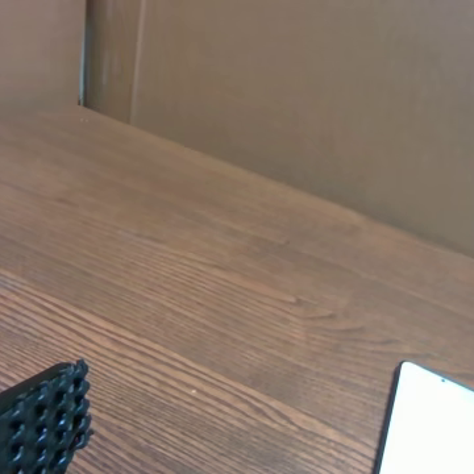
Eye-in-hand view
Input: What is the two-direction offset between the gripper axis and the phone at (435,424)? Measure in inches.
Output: Right by 4.1 in; down by 7.3 in
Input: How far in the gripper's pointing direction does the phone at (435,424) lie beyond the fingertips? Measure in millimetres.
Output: 147 mm
